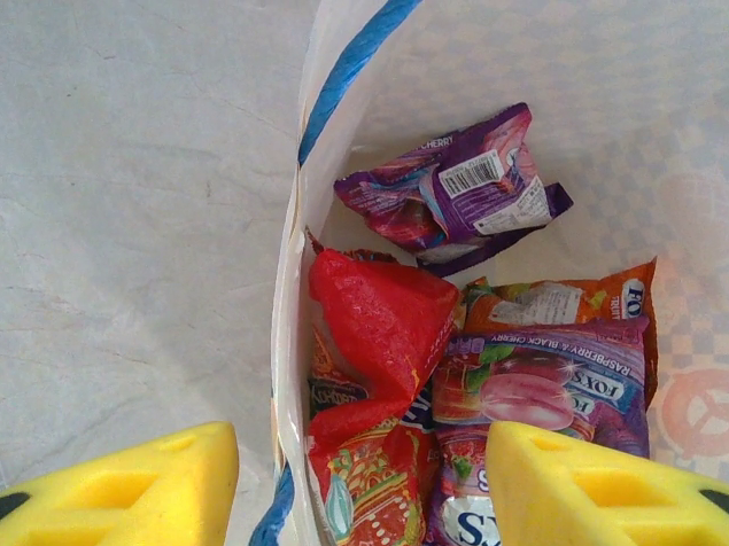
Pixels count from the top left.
Say the depth of point (x=584, y=71).
A. 0.367 meters B. 0.200 meters C. 0.109 meters
-> B
Point (x=165, y=247) to point (x=16, y=96), how far?
A. 0.330 meters B. 0.162 meters
-> B
For point (x=55, y=194) and point (x=654, y=340), which is farther from the camera?
A. point (x=654, y=340) B. point (x=55, y=194)
-> B
How far away does point (x=16, y=96) sit from the point where this was shot?
A. 0.340 meters B. 0.663 meters
-> A
How much distance separates the camera from point (x=165, y=247)?
A. 0.243 meters B. 0.345 meters
-> B
depth of point (x=452, y=355)
A. 0.296 meters B. 0.453 meters
-> A
